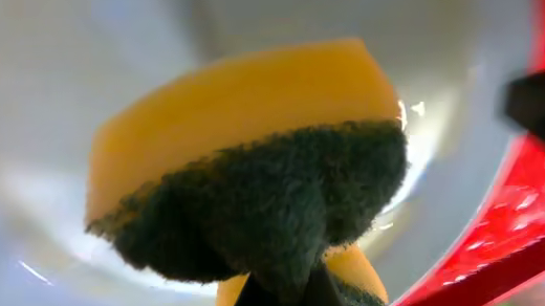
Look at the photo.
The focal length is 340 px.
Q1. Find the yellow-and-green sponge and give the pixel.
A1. (256, 176)

